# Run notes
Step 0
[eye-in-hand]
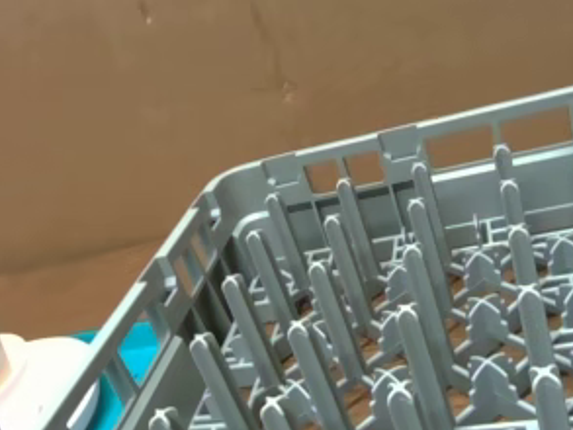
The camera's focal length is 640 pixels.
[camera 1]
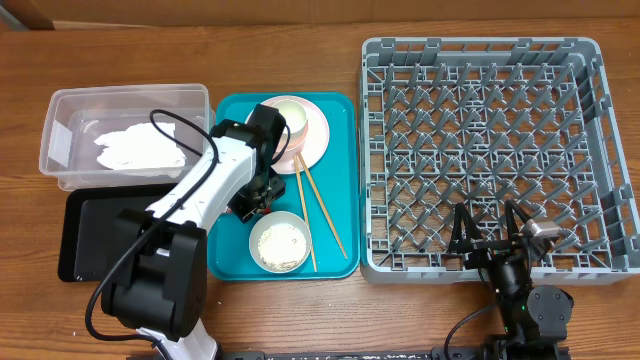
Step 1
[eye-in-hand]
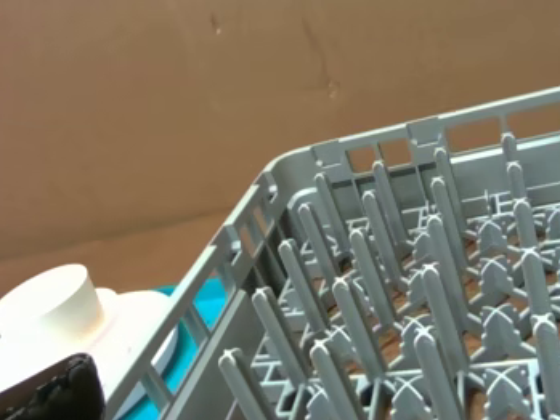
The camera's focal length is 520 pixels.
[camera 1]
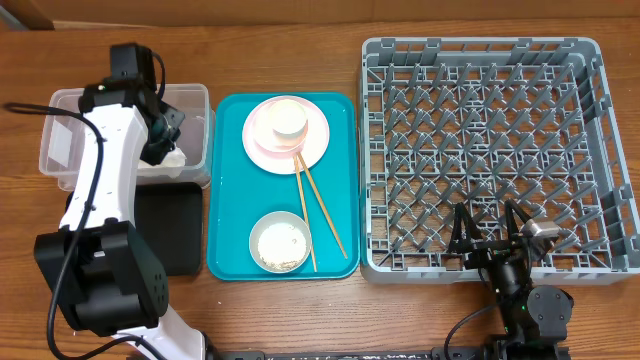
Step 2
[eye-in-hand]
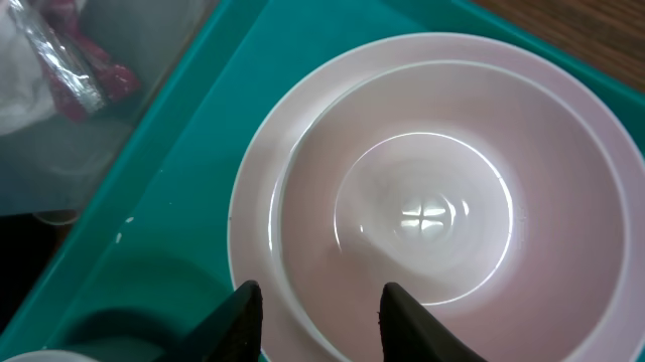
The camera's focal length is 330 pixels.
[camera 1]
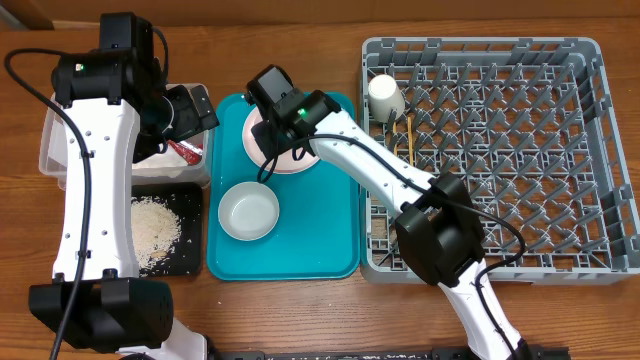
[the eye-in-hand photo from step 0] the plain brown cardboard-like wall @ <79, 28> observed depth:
61.7 centimetres
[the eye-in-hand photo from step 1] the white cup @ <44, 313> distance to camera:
41.0 centimetres
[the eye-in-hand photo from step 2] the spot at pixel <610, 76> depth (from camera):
16.3 centimetres
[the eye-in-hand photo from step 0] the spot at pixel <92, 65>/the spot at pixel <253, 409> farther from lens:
the spot at pixel <92, 65>
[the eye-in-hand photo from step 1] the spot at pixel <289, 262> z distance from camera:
36.4 centimetres
